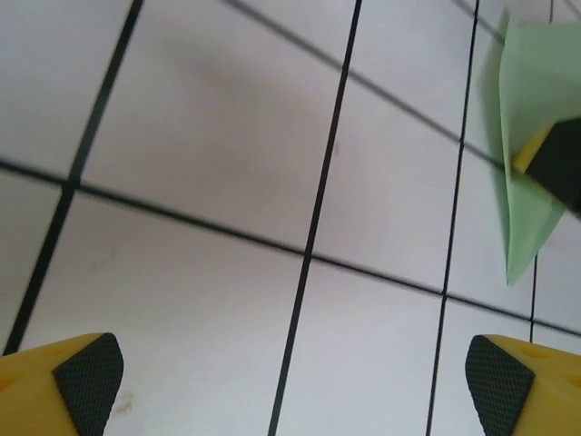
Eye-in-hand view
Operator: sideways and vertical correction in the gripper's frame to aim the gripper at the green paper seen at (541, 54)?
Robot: It's 21.1 centimeters to the right and 6.4 centimeters up in the gripper's frame.
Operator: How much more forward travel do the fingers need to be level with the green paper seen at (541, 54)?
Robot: 26.4 centimeters.
